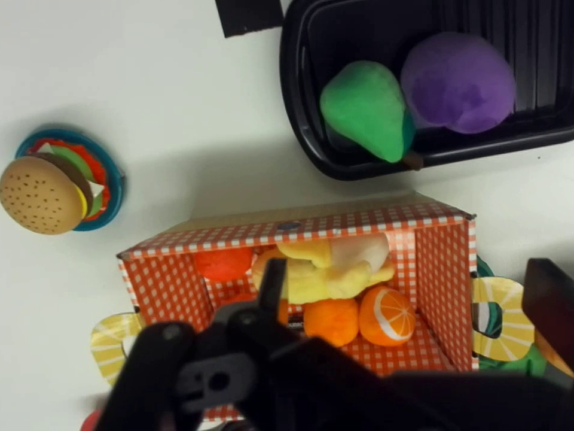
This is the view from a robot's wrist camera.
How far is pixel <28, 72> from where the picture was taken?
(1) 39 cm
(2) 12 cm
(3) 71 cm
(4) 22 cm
(1)
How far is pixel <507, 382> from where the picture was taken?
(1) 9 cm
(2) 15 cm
(1)
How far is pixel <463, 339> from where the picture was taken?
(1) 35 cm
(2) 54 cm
(1)
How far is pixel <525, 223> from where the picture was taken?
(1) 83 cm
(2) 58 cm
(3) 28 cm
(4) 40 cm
(4)
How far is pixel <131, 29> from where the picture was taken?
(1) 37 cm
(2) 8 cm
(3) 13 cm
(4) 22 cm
(1)
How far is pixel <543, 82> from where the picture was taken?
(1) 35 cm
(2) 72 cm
(1)
